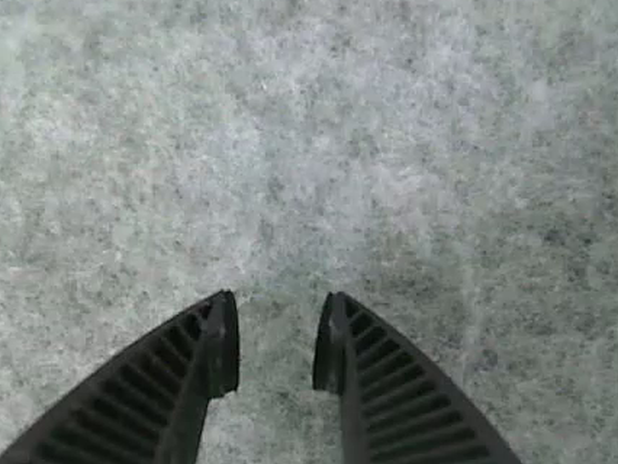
[request] How far back from the lens is pixel (417, 18)?
[reply] Approx. 14.2 cm
[request] Tell me how far into the scene pixel (193, 105) sits, measured from the camera.
[reply] Approx. 14.0 cm
[request] Tell me the distance from the viewpoint to pixel (283, 380).
[reply] Approx. 13.8 cm
